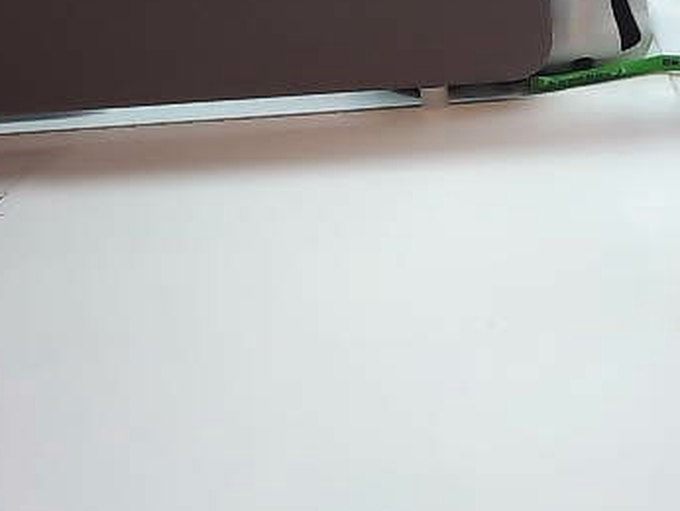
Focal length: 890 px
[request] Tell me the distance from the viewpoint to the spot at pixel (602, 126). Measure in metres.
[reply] 0.657 metres
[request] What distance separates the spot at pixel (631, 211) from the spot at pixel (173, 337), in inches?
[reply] 11.2 inches
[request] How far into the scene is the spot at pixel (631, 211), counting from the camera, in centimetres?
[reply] 54.7 centimetres
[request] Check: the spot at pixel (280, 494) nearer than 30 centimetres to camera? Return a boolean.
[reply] False
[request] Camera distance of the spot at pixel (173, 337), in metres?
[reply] 0.515 metres
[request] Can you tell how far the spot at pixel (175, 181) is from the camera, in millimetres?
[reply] 691 millimetres
